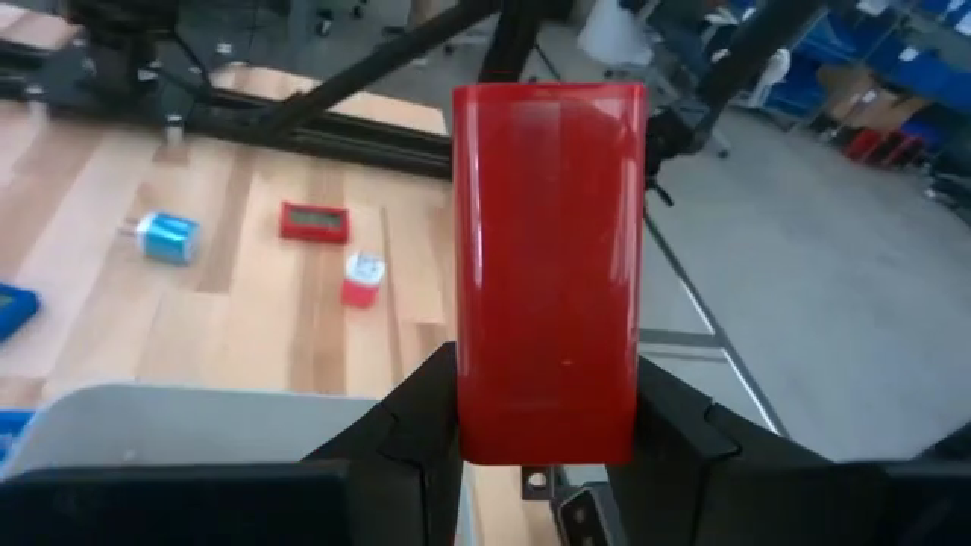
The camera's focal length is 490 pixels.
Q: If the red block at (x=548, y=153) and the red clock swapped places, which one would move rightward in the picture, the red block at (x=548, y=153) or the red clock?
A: the red clock
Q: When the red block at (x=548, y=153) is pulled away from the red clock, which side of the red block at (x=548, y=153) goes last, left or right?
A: left
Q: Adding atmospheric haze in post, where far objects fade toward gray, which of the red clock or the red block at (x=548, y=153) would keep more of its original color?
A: the red block
